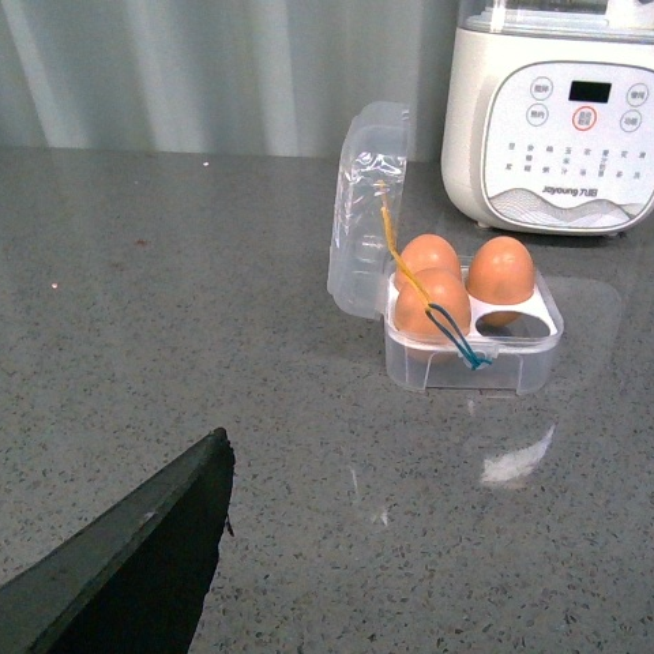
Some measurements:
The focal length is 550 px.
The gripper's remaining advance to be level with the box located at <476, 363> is 16.8 centimetres.
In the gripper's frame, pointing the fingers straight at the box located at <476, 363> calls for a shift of 2.9 centimetres right and 9.0 centimetres down.
